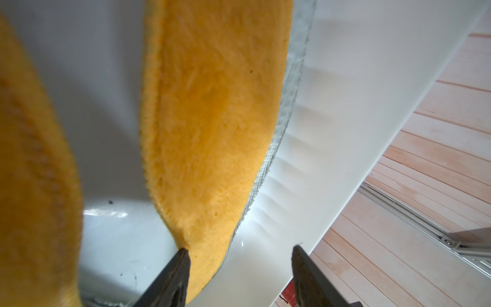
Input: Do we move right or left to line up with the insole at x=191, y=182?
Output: Left
